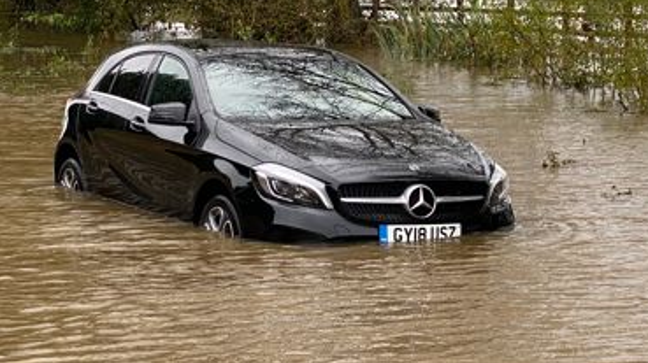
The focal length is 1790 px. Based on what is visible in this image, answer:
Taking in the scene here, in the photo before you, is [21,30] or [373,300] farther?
[21,30]

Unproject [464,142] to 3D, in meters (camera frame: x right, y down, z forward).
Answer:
(1.00, -0.28, 12.80)

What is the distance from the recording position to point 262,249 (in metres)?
11.8

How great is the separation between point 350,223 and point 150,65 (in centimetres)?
285

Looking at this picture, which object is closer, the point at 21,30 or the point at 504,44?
the point at 504,44

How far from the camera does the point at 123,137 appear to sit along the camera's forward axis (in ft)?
45.1

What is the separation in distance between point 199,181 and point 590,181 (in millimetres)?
4809

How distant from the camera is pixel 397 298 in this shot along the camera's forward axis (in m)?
10.2

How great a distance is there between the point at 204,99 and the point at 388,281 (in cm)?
267

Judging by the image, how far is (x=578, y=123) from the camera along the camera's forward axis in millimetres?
21753

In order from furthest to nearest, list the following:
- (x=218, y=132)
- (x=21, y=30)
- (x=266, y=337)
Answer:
(x=21, y=30) > (x=218, y=132) > (x=266, y=337)

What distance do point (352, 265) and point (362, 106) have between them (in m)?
2.25

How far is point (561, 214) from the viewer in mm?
13892

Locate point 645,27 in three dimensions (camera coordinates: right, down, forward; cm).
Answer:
(432, -208, 2407)

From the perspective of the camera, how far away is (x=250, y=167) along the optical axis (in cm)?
1193

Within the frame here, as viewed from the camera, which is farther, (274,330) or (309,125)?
(309,125)

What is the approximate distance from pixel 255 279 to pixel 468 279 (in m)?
1.28

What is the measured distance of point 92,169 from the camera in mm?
14434

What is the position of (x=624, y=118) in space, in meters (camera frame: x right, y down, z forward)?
(3.77, -0.79, 22.50)

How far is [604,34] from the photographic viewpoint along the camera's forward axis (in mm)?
24601

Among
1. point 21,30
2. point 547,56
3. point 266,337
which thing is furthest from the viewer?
point 21,30

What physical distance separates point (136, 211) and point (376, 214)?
107 inches

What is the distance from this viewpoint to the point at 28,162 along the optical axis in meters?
17.5
